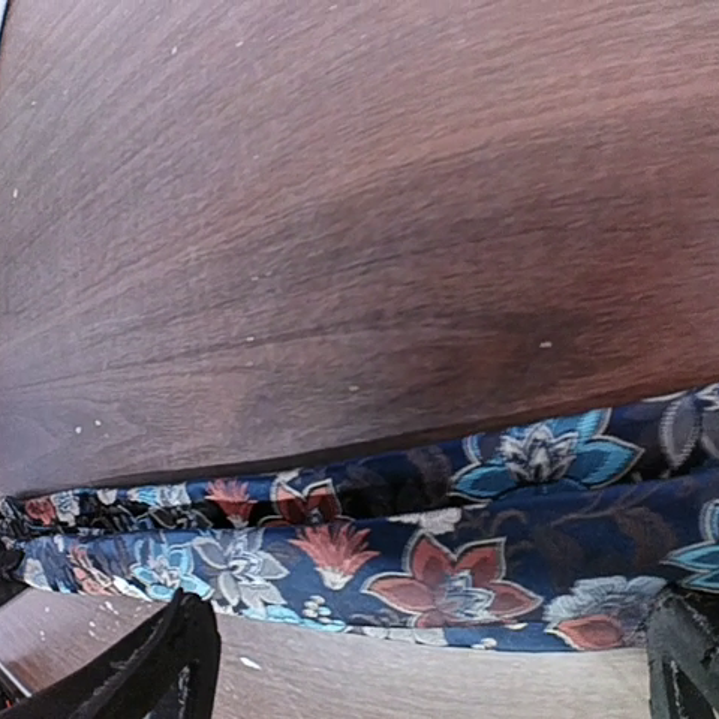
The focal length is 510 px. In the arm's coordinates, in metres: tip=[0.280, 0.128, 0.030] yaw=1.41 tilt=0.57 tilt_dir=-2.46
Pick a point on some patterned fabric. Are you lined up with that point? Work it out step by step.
Patterned fabric: at (532, 538)
Where the gripper would land: (449, 608)
Gap right in the image ≈ 0.017 m
Gap up in the image ≈ 0.019 m
Image right, in the arm's axes = (cos(yaw), sin(yaw)) = (cos(1.41), sin(1.41)) = (0.160, 0.987)
Image up, in the arm's axes = (-sin(yaw), cos(yaw)) = (-0.987, 0.160)
Move = gap right * image right + gap up * image up = 0.017 * (0.160, 0.987) + 0.019 * (-0.987, 0.160) = (-0.016, 0.020) m
Goal = tip + move = (0.280, 0.128) + (-0.016, 0.020) = (0.264, 0.148) m
Distance to move = sqrt((-0.016)^2 + 0.020^2) = 0.026 m
Lined up (within 0.02 m)? 0.026 >= 0.02, so no
